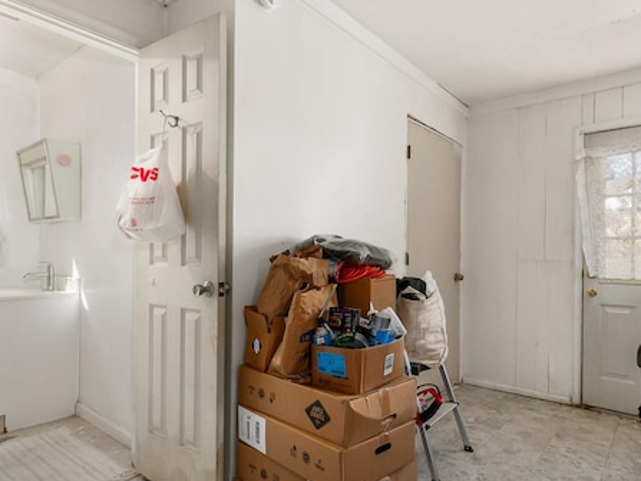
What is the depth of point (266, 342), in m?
1.807
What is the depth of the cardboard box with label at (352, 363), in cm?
161.7
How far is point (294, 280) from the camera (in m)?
1.780
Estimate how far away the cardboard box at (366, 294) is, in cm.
195.4
